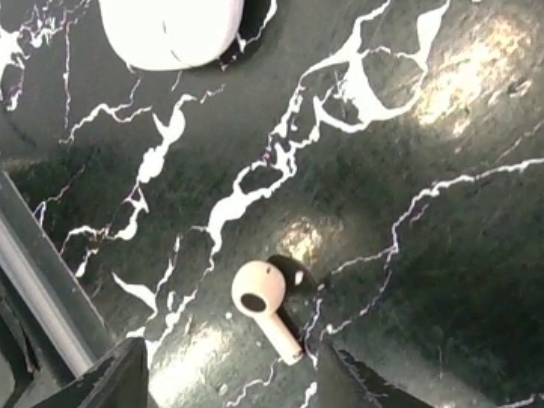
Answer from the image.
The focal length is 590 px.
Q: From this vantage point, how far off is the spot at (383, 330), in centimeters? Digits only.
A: 15.9
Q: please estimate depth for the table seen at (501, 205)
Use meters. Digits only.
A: 0.142
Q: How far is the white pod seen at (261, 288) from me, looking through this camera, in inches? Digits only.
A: 6.5
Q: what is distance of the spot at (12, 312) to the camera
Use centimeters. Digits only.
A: 25.1
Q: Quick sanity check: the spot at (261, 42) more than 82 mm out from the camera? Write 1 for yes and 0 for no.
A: 1
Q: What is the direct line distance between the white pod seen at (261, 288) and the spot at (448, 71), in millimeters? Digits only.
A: 73
